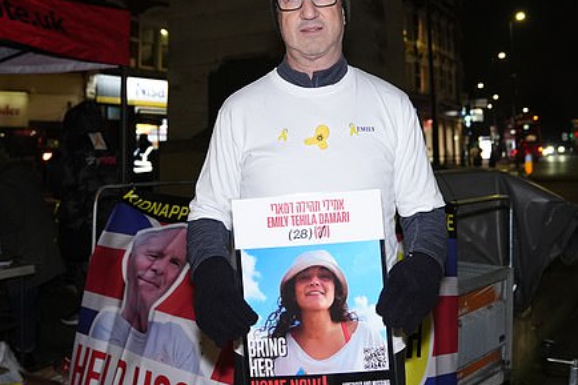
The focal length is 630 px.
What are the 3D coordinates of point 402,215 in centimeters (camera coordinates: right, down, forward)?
(38, 7, 207)

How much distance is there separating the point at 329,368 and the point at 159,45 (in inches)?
1180

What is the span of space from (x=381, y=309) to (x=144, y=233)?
6.35 feet

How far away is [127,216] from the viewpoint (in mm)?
3508

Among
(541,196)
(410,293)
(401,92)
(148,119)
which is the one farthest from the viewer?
(148,119)

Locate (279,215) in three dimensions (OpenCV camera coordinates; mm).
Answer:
(-28, 65, 1812)

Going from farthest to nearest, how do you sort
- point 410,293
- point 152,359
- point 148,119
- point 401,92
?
point 148,119
point 152,359
point 401,92
point 410,293

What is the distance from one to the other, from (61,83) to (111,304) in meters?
27.6

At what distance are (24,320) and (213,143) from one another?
424 cm

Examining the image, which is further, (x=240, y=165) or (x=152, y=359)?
(x=152, y=359)

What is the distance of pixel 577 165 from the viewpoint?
45188 millimetres

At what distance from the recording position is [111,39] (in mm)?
6145

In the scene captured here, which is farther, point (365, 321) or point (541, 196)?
point (541, 196)

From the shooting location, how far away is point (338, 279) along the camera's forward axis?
179 centimetres

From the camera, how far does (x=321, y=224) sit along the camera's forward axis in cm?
180

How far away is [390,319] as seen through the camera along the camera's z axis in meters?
1.76

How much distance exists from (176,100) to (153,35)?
73.4 feet

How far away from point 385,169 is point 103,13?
482 centimetres

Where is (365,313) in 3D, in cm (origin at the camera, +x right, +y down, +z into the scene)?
(22, 35, 180)

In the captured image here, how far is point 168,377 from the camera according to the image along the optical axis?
2986 millimetres

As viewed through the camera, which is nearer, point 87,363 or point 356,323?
point 356,323

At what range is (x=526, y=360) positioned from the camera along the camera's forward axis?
4850 millimetres

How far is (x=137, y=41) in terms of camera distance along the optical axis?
2934cm
